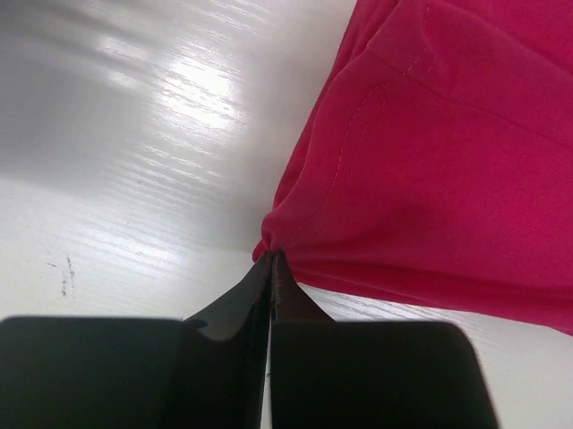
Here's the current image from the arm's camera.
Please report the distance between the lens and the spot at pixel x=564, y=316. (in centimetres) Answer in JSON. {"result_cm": 16.4}
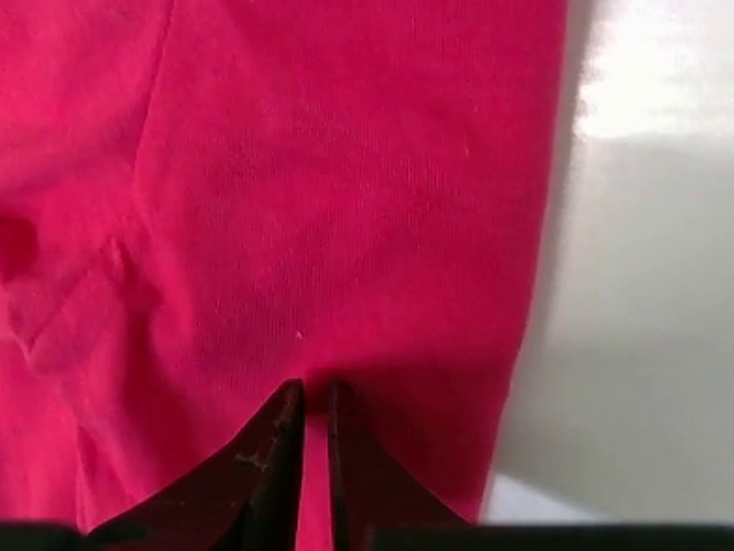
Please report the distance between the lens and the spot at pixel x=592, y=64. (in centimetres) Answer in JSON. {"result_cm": 11.3}
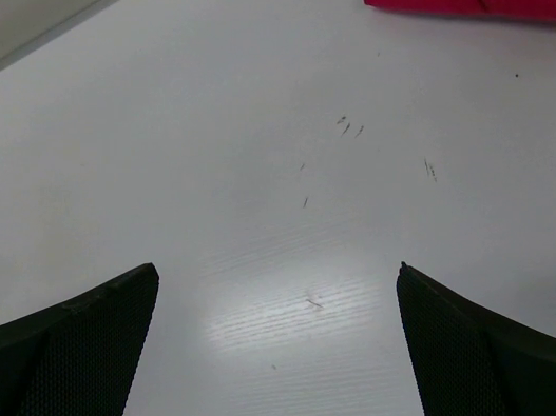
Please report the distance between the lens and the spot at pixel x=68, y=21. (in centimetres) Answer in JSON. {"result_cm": 60.7}
